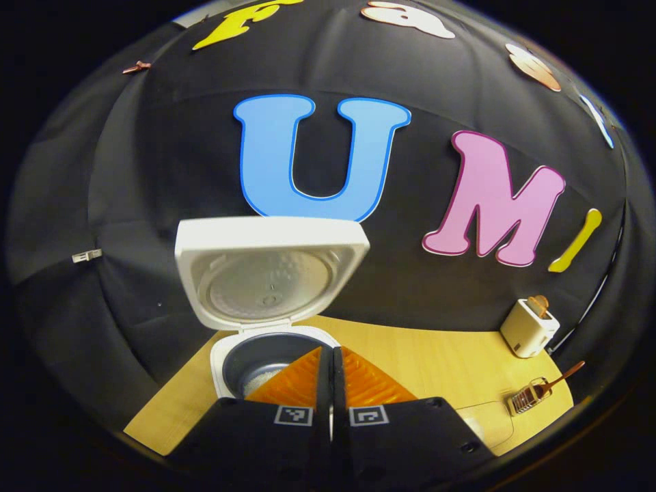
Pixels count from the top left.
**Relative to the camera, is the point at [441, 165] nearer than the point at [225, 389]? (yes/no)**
No.

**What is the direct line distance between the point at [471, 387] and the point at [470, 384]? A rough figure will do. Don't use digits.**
One centimetre.

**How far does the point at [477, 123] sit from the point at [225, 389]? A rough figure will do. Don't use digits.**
Sixty-seven centimetres.

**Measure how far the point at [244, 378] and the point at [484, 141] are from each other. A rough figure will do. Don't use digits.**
Sixty-nine centimetres.

